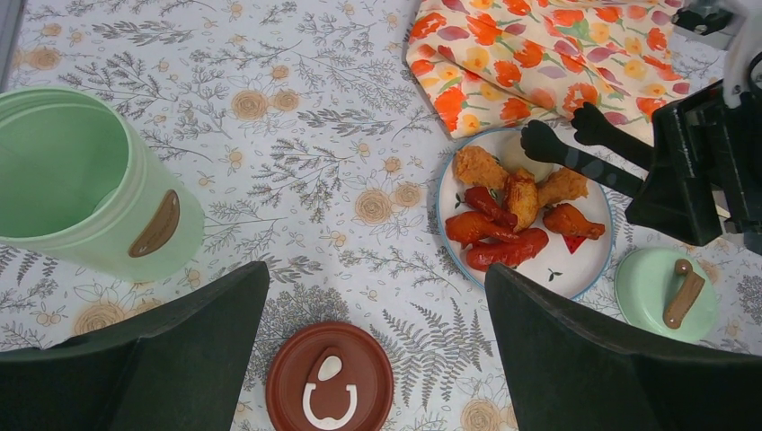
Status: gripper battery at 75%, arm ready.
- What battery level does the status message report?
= 75%
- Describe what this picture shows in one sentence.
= A robot arm with a dark gripper is over a plate of chicken pieces and other food on a flower-patterned tablecloth, with a pale green container, two round lids and an orange floral cloth nearby.
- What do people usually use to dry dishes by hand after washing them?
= A dish towel
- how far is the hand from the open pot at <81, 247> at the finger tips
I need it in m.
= 0.210
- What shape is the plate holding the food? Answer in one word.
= Round
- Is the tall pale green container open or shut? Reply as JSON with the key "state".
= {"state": "open"}
